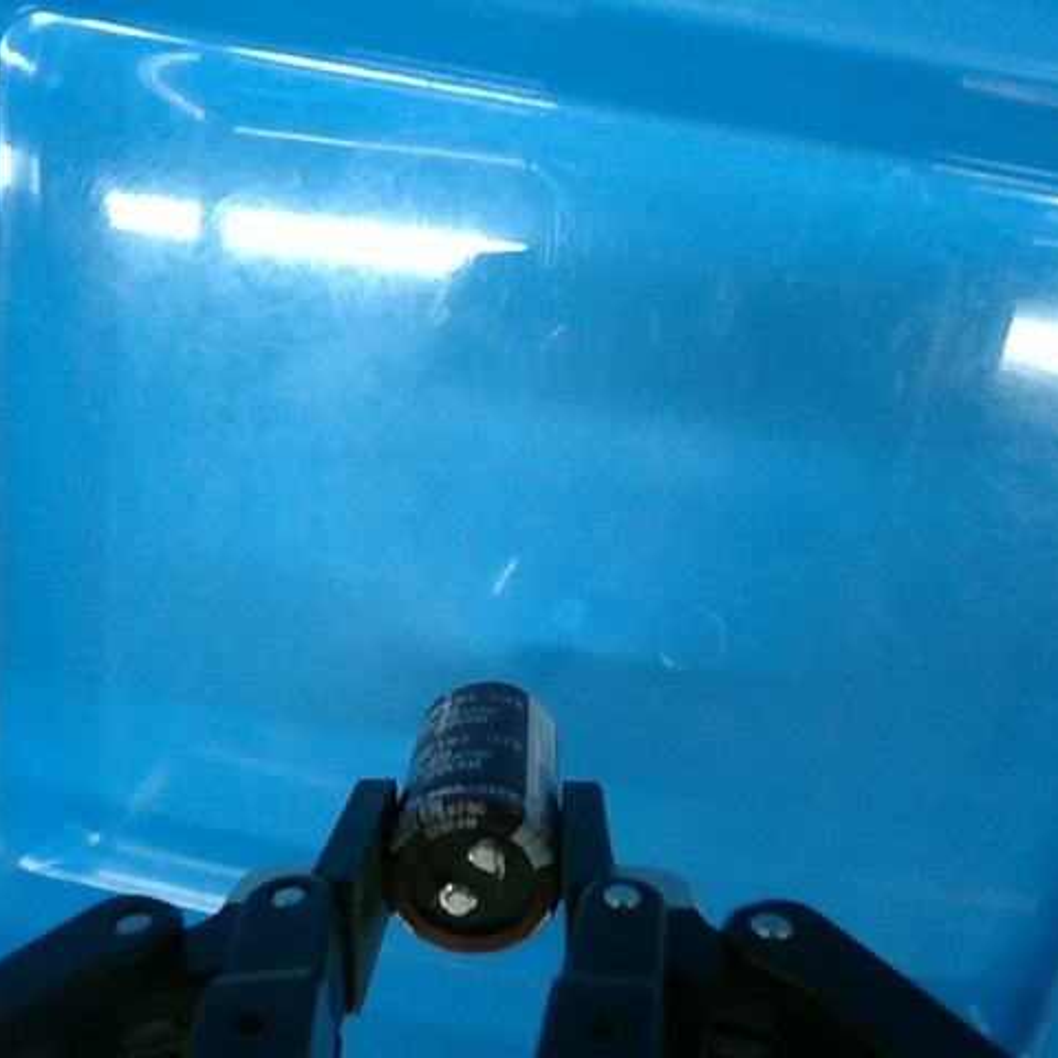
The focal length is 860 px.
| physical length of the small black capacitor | 4.8 cm. |
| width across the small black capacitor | 2.7 cm. |
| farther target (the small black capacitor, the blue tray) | The blue tray. |
